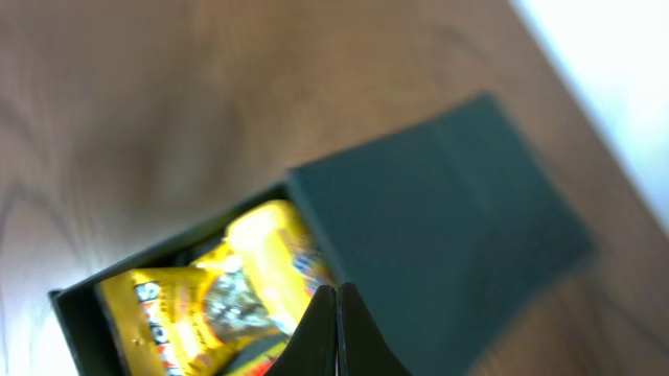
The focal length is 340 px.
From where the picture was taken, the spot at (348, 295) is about 83 mm away.
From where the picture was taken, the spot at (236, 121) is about 343 mm away.
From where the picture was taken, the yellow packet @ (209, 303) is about 269 mm away.
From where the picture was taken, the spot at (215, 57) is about 356 mm away.
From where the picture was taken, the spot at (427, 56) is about 369 mm away.
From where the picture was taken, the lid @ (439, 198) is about 313 mm away.
